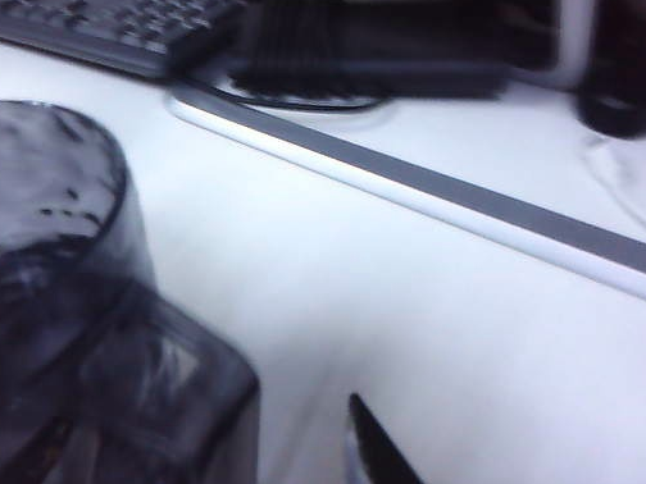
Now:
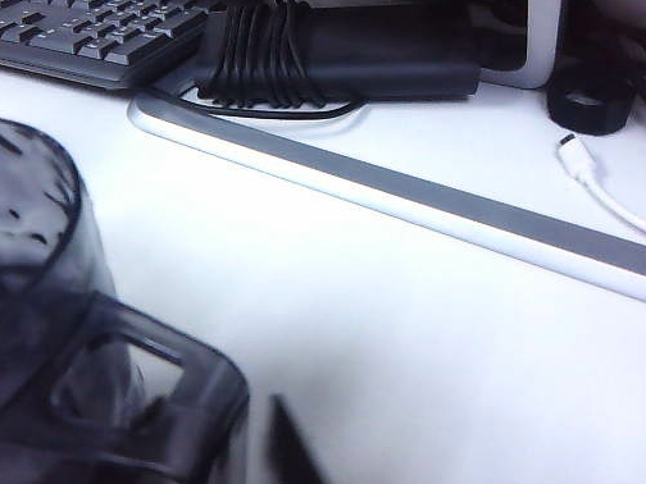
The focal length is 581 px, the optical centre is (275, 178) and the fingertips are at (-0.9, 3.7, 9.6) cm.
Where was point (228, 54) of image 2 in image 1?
[263, 46]
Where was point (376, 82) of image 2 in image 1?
[407, 79]
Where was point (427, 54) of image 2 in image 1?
[458, 52]
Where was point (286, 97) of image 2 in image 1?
[317, 91]
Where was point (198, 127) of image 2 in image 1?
[231, 116]
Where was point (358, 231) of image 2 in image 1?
[382, 223]
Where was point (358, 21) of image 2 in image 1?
[391, 17]
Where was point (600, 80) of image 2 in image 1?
[633, 84]
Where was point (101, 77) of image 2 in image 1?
[141, 65]
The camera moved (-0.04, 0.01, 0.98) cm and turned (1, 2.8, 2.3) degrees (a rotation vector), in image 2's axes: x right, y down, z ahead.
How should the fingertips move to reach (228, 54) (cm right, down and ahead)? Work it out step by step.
Match in image 1: (263, 46)
Lens distortion: small
With the camera's turn undone = (263, 46) rotated by (-1, -2.8, -2.3) degrees = (230, 57)
Parallax in y = 57 − 54 = 3 px, too small to triangulate
Estimated depth ≈ 30.8 cm
Right of the camera = (x − centre x) × depth ÷ focal length = (228 − 275) × 30.8 ÷ 581 = -2.5 cm
Down from the camera = (y − centre y) × depth ÷ focal length = (54 − 178) × 30.8 ÷ 581 = -6.6 cm
Offset = (right, down, depth) − fingertips = (-2.5, -6.6, 30.8) − (-0.9, 3.7, 9.6) = (-1.6, -10.3, 21.2) cm
Between the fingers? no
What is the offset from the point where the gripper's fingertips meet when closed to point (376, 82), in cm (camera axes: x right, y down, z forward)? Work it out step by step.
Match in image 1: (407, 79)
Lens distortion: small
With the camera's turn undone = (407, 79) rotated by (-1, -2.8, -2.3) degrees = (373, 86)
Parallax in y = 86 − 82 = 4 px, too small to triangulate
Estimated depth ≈ 30.0 cm
Right of the camera = (x − centre x) × depth ÷ focal length = (376 − 275) × 30.0 ÷ 581 = 5.2 cm
Down from the camera = (y − centre y) × depth ÷ focal length = (82 − 178) × 30.0 ÷ 581 = -5.0 cm
Offset = (right, down, depth) − fingertips = (5.2, -5.0, 30.0) − (-0.9, 3.7, 9.6) = (6.1, -8.7, 20.4) cm
Between the fingers? no
